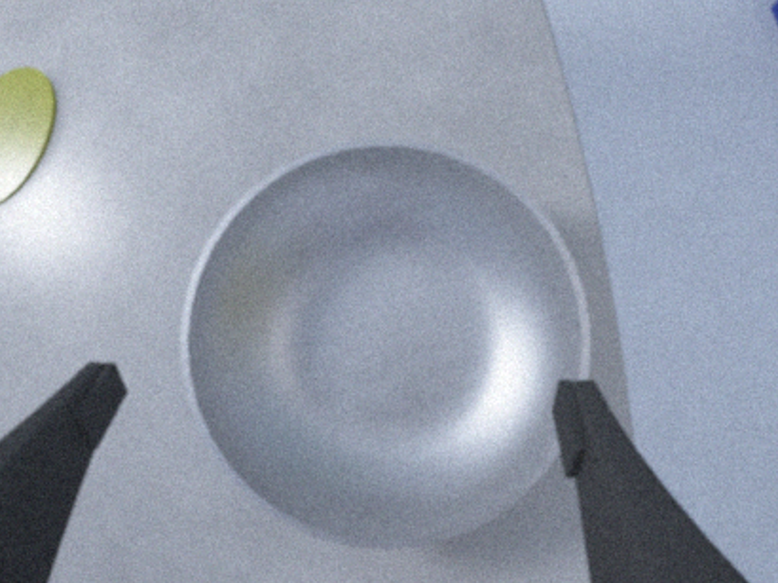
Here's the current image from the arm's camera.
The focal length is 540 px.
distance left right from fingers to the coaster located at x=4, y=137? -> Left 22.4 cm.
is it lined up with the bowl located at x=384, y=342 within 5 cm or not -> No.
quick check: point x=443, y=46 left or right of the tool tip -> Right.
Depth estimate for the bowl, please. -> ~20.9 cm.
Distance the end effector must still advance to draw even with the coaster? -> ~17.0 cm.
lateral offset of point x=29, y=318 from the gripper fingers? -> Left 18.3 cm.
Robot, how far forward along the gripper's pointing direction is point x=29, y=318 from your fingertips? -> ~10.5 cm.
How far is it, along the gripper's heading, from the fingertips to point x=443, y=46? -> ~19.2 cm.
